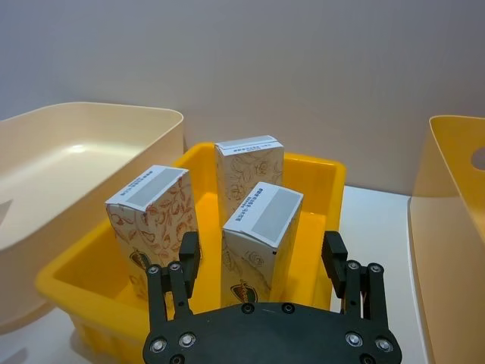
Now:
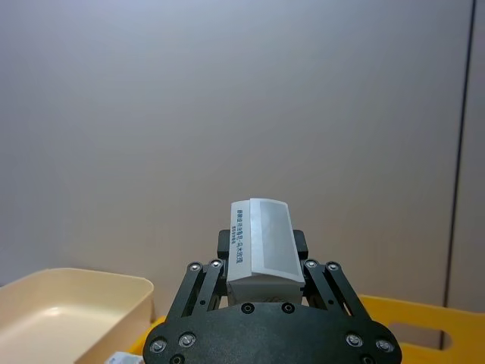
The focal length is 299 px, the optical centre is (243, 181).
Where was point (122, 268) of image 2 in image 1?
[142, 99]
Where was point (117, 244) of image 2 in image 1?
[131, 68]
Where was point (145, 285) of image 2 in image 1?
[172, 116]
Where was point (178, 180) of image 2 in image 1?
out of view
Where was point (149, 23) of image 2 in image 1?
out of view
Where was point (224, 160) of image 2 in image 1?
out of view
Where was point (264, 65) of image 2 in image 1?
out of view
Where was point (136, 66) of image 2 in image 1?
out of view
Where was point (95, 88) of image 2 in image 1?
out of view
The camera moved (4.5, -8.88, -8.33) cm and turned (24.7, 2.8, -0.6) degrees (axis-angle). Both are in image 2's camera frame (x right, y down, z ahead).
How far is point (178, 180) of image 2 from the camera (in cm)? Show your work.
Same point in image 1: out of view, so can't triangulate
Depth by eye ≈ 50.2 cm
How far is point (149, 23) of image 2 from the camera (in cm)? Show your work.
Same point in image 1: out of view, so can't triangulate
Depth by eye ≈ 49.0 cm
